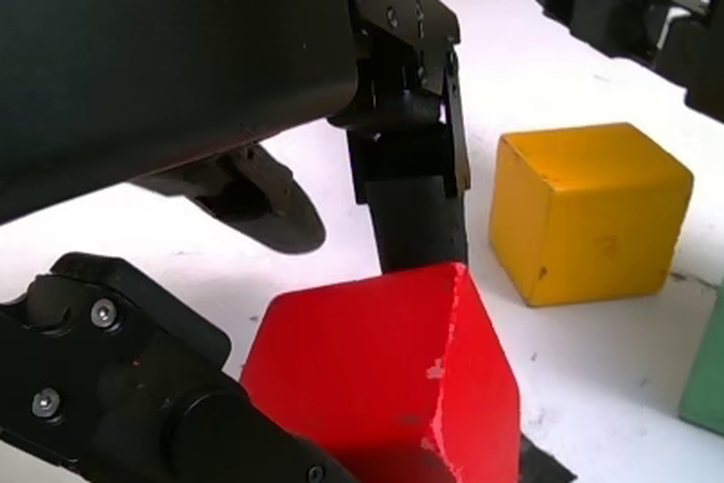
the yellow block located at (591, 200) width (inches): 2.5
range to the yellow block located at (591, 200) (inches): 8.5
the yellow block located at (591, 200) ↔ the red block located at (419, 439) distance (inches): 5.1
